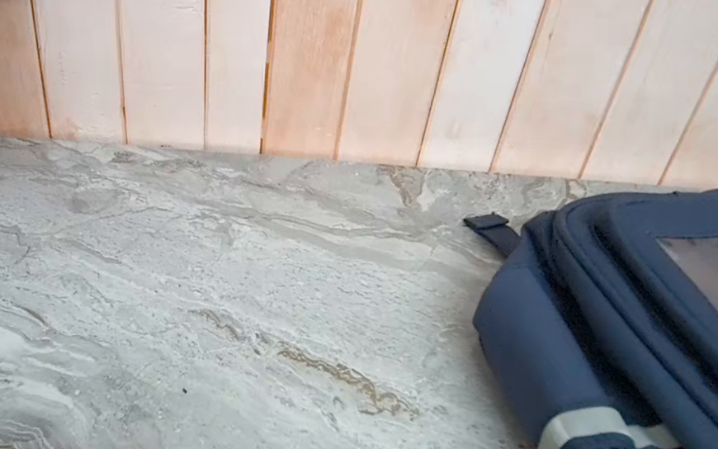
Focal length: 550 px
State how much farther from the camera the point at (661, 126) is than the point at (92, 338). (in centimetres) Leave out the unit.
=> 27.9
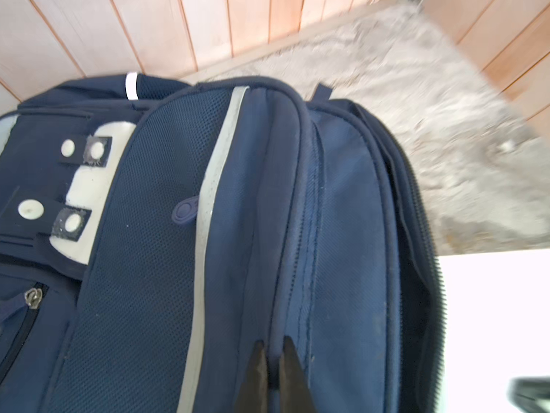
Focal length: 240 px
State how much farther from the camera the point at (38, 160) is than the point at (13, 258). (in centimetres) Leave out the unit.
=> 3.2
